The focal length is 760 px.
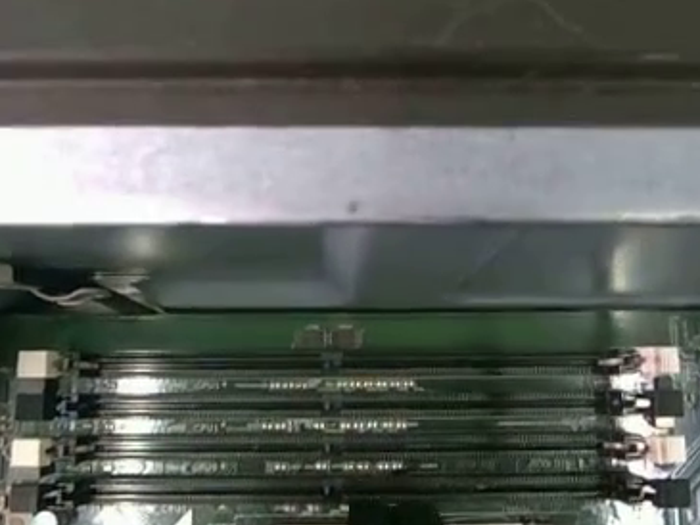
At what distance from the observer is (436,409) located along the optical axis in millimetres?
195

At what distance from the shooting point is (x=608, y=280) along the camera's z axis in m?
0.168

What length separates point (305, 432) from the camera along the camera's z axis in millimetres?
194

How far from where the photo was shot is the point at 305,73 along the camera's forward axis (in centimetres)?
5.1

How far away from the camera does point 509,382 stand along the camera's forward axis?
19.6cm

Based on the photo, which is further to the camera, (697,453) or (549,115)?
(697,453)

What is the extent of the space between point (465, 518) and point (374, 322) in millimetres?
54

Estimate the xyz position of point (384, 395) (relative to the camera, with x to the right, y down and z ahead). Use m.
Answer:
(0.009, 0.034, 0.196)

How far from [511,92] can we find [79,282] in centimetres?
14.4

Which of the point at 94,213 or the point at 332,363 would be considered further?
the point at 332,363

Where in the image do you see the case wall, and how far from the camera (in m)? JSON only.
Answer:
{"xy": [350, 64], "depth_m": 0.050}

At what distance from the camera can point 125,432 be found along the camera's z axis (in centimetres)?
19.3

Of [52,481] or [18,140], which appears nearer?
[18,140]

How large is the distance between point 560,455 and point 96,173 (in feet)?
0.553

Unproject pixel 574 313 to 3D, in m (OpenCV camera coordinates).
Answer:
(0.058, 0.013, 0.195)

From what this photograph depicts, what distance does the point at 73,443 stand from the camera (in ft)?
0.608

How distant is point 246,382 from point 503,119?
0.509 ft

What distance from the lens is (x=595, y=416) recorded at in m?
0.193
